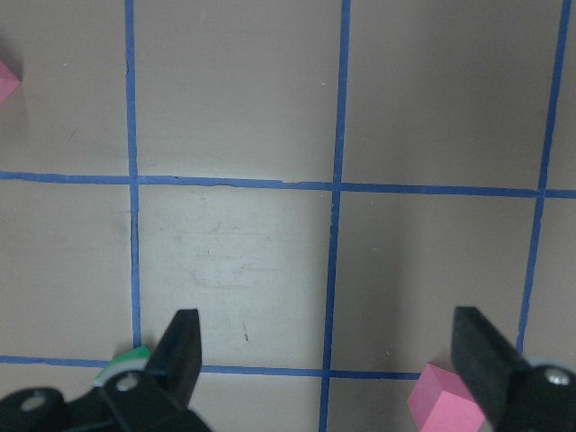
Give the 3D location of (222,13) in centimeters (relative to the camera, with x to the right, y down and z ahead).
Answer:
(-8.0, -22.2, 46.2)

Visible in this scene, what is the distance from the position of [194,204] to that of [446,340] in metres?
0.352

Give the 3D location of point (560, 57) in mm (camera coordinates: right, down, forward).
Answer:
(295, -175, 466)

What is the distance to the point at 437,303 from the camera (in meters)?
0.516

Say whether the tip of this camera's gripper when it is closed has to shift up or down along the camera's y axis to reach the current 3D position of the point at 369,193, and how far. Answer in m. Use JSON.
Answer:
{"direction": "up", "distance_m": 0.064}

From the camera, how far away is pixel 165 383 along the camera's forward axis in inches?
4.30

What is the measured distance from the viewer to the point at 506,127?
0.480 metres

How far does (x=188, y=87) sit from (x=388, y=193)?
26.0 cm

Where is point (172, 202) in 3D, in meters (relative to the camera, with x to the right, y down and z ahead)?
(-0.145, -0.015, 0.498)

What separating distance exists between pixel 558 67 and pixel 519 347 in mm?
337

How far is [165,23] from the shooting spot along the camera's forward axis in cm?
46.5

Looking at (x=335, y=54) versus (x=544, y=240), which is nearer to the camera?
(x=335, y=54)

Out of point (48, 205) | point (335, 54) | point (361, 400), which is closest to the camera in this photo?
point (335, 54)

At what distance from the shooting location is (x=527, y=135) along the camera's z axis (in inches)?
18.94

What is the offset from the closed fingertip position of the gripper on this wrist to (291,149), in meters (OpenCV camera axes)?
(-0.016, -0.113, 0.327)

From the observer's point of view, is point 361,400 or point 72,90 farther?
point 361,400

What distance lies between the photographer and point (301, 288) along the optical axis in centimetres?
51.5

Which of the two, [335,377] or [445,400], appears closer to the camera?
[445,400]

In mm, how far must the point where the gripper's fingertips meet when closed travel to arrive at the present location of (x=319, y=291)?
360

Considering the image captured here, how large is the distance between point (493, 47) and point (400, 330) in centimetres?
34.7

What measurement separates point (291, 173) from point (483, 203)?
0.229 meters

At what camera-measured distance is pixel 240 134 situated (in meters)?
0.484

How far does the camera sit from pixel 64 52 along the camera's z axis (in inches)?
18.53

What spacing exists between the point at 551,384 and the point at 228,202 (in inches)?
16.89

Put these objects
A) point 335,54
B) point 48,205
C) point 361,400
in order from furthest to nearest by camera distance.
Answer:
point 361,400
point 48,205
point 335,54

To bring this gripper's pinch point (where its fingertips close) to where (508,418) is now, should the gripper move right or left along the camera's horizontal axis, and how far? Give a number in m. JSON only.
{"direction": "right", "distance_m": 0.028}

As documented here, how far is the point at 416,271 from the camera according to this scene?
0.509 m
